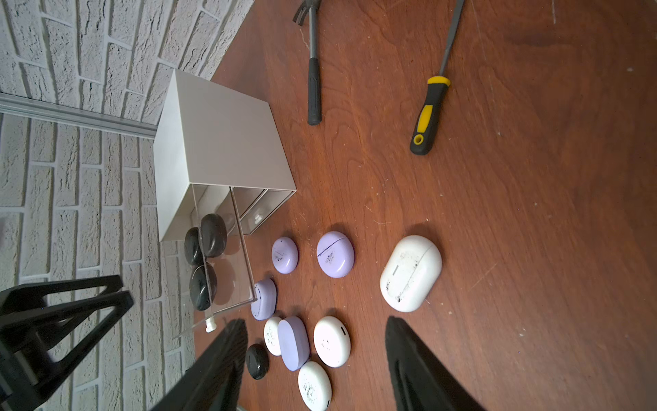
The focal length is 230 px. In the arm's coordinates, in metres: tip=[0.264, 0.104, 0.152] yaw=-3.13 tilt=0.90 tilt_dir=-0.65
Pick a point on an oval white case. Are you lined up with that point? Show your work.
Oval white case: pixel (410, 273)
Going straight down, the gripper lands at: (430, 274)
Offset right in the image ~ -0.015 m
Offset up in the image ~ 0.000 m
Image right, in the arm's axes = (cos(yaw), sin(yaw)) = (cos(-3.13), sin(-3.13)) = (-1.000, -0.012)
Image up, in the arm's axes = (-sin(yaw), cos(yaw)) = (0.012, -1.000)
Move = offset right * image right + offset up * image up = -0.015 * (-1.000, -0.012) + 0.000 * (0.012, -1.000) = (0.015, 0.000) m
Goal = tip + move = (0.264, 0.104) + (0.015, 0.000) = (0.279, 0.104) m
Distance to move = sqrt(0.015**2 + 0.000**2) = 0.015 m
Lined up (within 0.02 m)? 0.015 < 0.02, so yes
